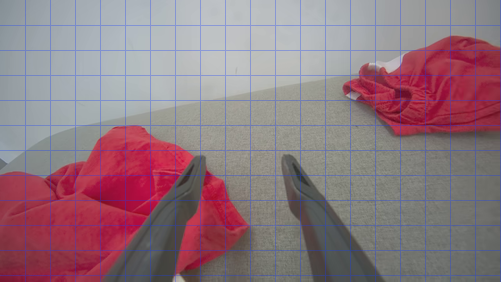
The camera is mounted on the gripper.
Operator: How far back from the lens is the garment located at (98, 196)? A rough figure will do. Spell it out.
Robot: eighteen centimetres
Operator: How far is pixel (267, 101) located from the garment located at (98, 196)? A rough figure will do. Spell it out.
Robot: twenty-four centimetres
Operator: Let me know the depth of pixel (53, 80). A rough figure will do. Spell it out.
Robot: fifty-five centimetres
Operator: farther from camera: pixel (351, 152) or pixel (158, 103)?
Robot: pixel (158, 103)
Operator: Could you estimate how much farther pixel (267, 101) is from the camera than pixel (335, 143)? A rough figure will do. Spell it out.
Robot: ten centimetres
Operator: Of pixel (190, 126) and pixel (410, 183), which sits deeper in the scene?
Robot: pixel (190, 126)
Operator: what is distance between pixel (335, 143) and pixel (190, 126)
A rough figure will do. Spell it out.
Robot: twenty centimetres
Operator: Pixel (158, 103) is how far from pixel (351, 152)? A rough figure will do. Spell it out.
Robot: fifty-four centimetres
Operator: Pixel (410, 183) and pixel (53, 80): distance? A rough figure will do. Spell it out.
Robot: eighty-five centimetres
